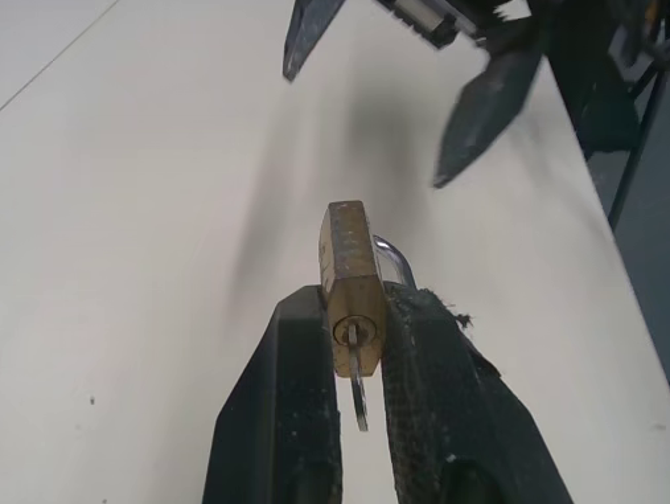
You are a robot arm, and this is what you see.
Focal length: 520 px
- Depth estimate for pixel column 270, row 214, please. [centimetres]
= 27.5
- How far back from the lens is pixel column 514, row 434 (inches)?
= 2.6
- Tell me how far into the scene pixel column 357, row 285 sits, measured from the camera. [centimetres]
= 9.2
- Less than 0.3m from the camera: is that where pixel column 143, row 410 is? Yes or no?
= yes
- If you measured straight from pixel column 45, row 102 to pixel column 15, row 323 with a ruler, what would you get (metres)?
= 0.192
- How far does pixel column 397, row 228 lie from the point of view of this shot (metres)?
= 0.274
